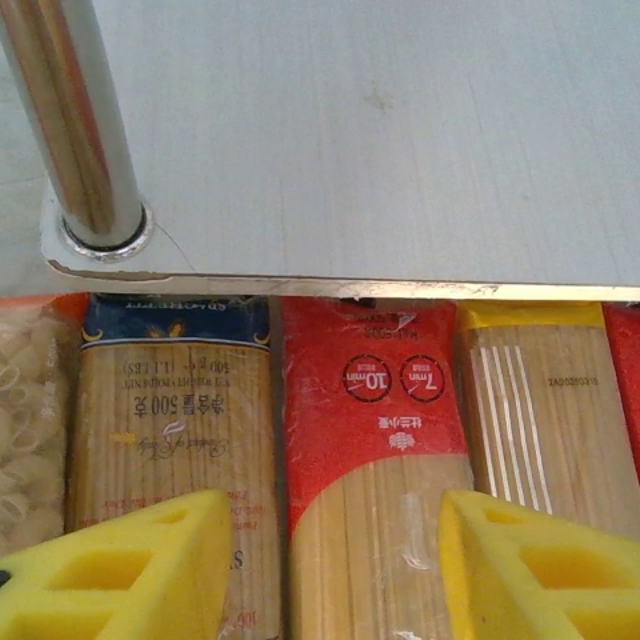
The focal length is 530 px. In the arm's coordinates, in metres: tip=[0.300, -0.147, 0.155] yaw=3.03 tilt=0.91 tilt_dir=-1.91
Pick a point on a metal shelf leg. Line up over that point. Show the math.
Metal shelf leg: pixel (66, 120)
Spot straight below the gripper: (248, 540)
Offset right in the image ≈ -0.065 m
Offset up in the image ≈ 0.096 m
Image right, in the arm's axes = (cos(yaw), sin(yaw)) = (cos(3.03), sin(3.03)) = (-0.994, 0.111)
Image up, in the arm's axes = (-sin(yaw), cos(yaw)) = (-0.111, -0.994)
Move = offset right * image right + offset up * image up = -0.065 * (-0.994, 0.111) + 0.096 * (-0.111, -0.994) = (0.054, -0.103) m
Target = tip + move = (0.300, -0.147) + (0.054, -0.103) = (0.354, -0.250) m
Length of the move = sqrt(0.054^2 + (-0.103)^2) = 0.116 m
Lined up already (within 0.02 m)? 0.116 >= 0.02, so no
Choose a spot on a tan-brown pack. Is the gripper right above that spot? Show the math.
Tan-brown pack: pixel (172, 400)
Spot straight below the gripper: (248, 540)
Offset right in the image ≈ -0.032 m
Offset up in the image ≈ 0.051 m
Image right, in the arm's axes = (cos(yaw), sin(yaw)) = (cos(3.03), sin(3.03)) = (-0.994, 0.111)
Image up, in the arm's axes = (-sin(yaw), cos(yaw)) = (-0.111, -0.994)
Move = offset right * image right + offset up * image up = -0.032 * (-0.994, 0.111) + 0.051 * (-0.111, -0.994) = (0.026, -0.054) m
Target = tip + move = (0.300, -0.147) + (0.026, -0.054) = (0.326, -0.201) m
Length of the move = sqrt(0.026^2 + (-0.054)^2) = 0.060 m
Lined up (within 0.02 m)? 0.060 >= 0.02, so no
